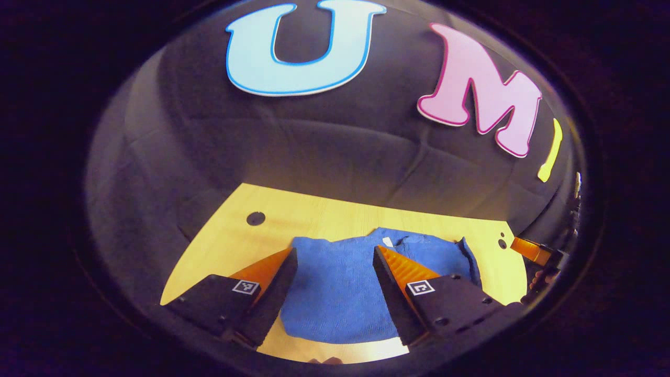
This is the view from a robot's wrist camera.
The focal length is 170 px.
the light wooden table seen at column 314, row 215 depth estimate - 45.8 cm
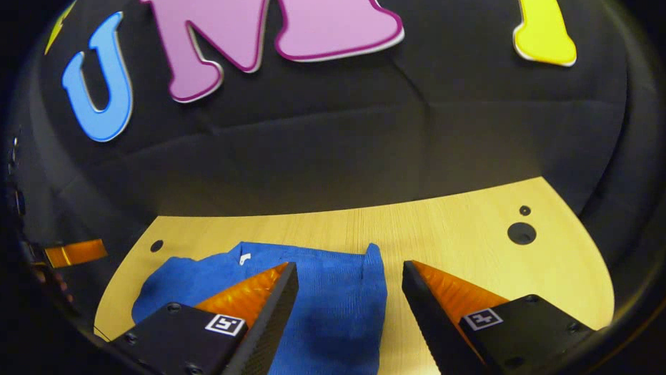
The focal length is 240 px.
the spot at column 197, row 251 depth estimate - 43.6 cm
